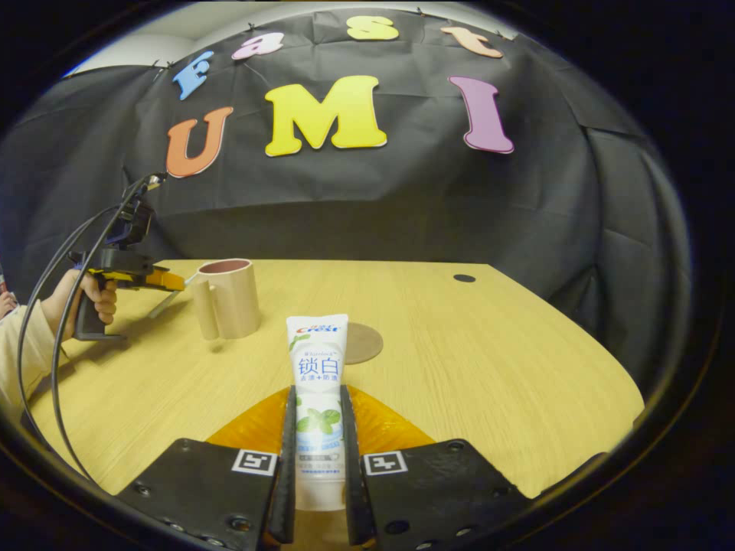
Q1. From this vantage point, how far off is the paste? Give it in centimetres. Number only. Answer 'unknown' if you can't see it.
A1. 12.6

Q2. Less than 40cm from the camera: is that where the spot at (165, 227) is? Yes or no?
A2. No.

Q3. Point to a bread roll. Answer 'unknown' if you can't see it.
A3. unknown

